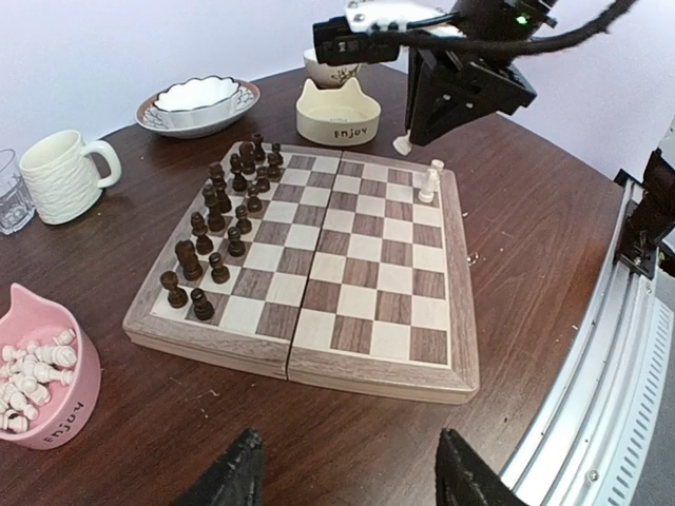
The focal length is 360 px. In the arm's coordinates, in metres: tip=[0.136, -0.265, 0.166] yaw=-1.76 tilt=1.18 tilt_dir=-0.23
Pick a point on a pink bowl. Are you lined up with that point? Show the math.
Pink bowl: at (76, 416)
Spot straight below the gripper: (327, 496)
Offset right in the picture ≈ -0.195 m
Offset up in the picture ≈ 0.025 m
Picture right, in the arm's axes = (cos(yaw), sin(yaw)) = (cos(-1.76), sin(-1.76)) = (-0.188, -0.982)
Picture up, in the arm's axes = (-sin(yaw), cos(yaw)) = (0.982, -0.188)
Move = offset right × picture right + offset up × picture up = -0.195 × (-0.188, -0.982) + 0.025 × (0.982, -0.188) = (0.061, 0.187) m
Goal = tip + move = (0.136, -0.265) + (0.061, 0.187) = (0.197, -0.078) m
Distance to move = √(0.061² + 0.187²) = 0.197 m
Lined up (within 0.02 m)? 0.197 ≥ 0.02, so no
